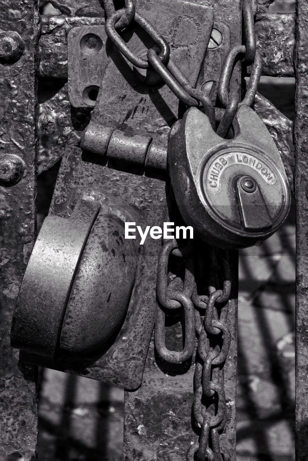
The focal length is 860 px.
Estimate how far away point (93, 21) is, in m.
0.626
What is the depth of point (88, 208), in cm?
60.0
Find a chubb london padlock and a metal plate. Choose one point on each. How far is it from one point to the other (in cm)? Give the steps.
Chubb london padlock: pixel (227, 179), depth ≈ 55.9 cm
Metal plate: pixel (86, 64), depth ≈ 61.6 cm
Offset across the image ≈ 12.9 cm
Depth offset = 61.6 − 55.9 = 5.7 cm
Straight-line distance = √(offset across the image² + depth offset²) = √(12.9² + 5.7²) = 14.1 cm
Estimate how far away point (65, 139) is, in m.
0.642
